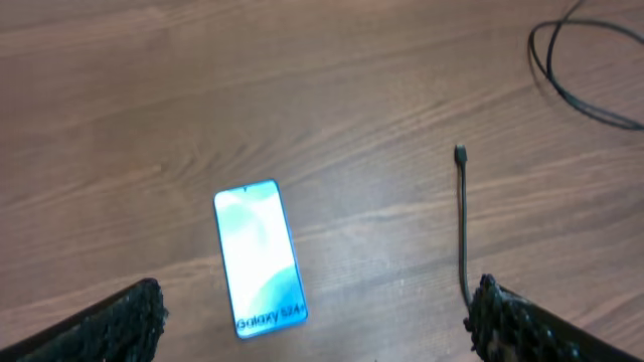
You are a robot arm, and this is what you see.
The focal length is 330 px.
Query: So is the phone located at 256,240 left of the fingers, or right of them?
Result: left
Query: Robot, how far forward along the tool axis is the phone located at 256,240 from your fingertips? (Unit: centimetres)
Result: around 21.9 cm
